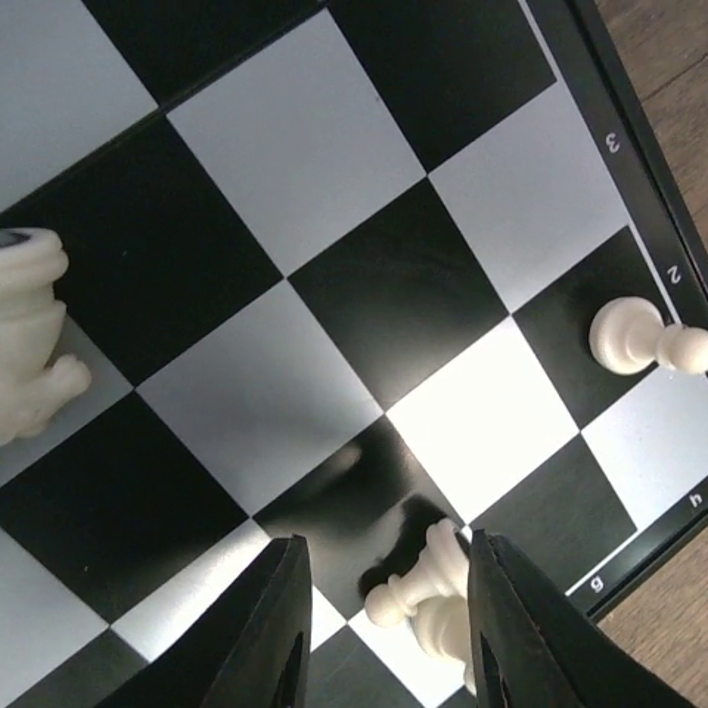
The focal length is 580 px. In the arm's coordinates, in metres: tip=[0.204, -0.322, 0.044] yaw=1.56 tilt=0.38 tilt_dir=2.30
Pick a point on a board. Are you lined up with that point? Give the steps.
Board: pixel (350, 221)
Where the gripper would land: (363, 517)
Offset right in the picture ≈ -0.002 m
Offset up in the picture ≈ 0.056 m
Picture right, in the arm's axes = (cos(yaw), sin(yaw)) = (cos(1.56), sin(1.56)) = (0.011, 1.000)
Picture up, in the arm's axes = (-sin(yaw), cos(yaw)) = (-1.000, 0.011)
Move = offset right × picture right + offset up × picture up = -0.002 × (0.011, 1.000) + 0.056 × (-1.000, 0.011) = (-0.056, -0.001) m
Target = tip + move = (0.204, -0.322) + (-0.056, -0.001) = (0.148, -0.323) m
Distance to move = √((-0.056)² + (-0.001)²) = 0.056 m
Lined up (within 0.02 m)? 0.056 ≥ 0.02, so no
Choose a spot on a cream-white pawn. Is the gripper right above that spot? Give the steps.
Cream-white pawn: pixel (443, 620)
Where the gripper would land: (363, 517)
Offset right in the picture ≈ 0.014 m
Offset up in the picture ≈ -0.021 m
Picture right, in the arm's axes = (cos(yaw), sin(yaw)) = (cos(1.56), sin(1.56)) = (0.011, 1.000)
Picture up, in the arm's axes = (-sin(yaw), cos(yaw)) = (-1.000, 0.011)
Move = offset right × picture right + offset up × picture up = 0.014 × (0.011, 1.000) + (-0.021) × (-1.000, 0.011) = (0.021, 0.014) m
Target = tip + move = (0.204, -0.322) + (0.021, 0.014) = (0.225, -0.308) m
Distance to move = √(0.021² + 0.014²) = 0.025 m
Lined up (within 0.02 m)? 0.025 ≥ 0.02, so no
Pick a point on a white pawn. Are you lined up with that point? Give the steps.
White pawn: pixel (629, 338)
Where the gripper would land: (363, 517)
Offset right in the picture ≈ 0.052 m
Offset up in the picture ≈ 0.034 m
Picture right, in the arm's axes = (cos(yaw), sin(yaw)) = (cos(1.56), sin(1.56)) = (0.011, 1.000)
Picture up, in the arm's axes = (-sin(yaw), cos(yaw)) = (-1.000, 0.011)
Move = offset right × picture right + offset up × picture up = 0.052 × (0.011, 1.000) + 0.034 × (-1.000, 0.011) = (-0.033, 0.052) m
Target = tip + move = (0.204, -0.322) + (-0.033, 0.052) = (0.171, -0.270) m
Distance to move = √((-0.033)² + 0.052²) = 0.062 m
Lined up (within 0.02 m)? 0.062 ≥ 0.02, so no
